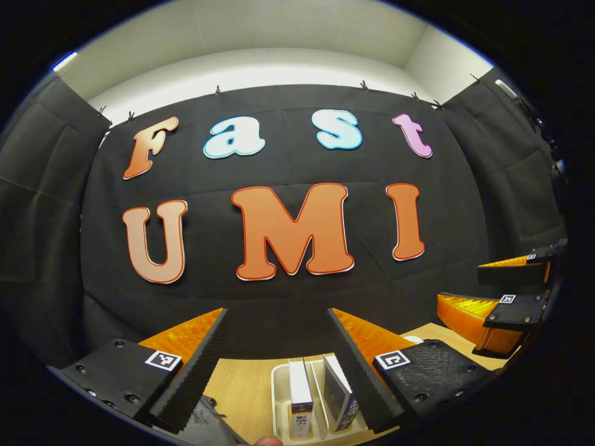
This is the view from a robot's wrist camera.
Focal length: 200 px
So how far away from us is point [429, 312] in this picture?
about 62.5 cm
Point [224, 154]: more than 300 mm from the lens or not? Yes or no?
yes
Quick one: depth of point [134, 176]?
about 60.2 cm
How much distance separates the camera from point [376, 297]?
about 62.5 cm
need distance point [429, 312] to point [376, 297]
about 31.4 cm
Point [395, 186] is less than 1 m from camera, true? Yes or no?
yes
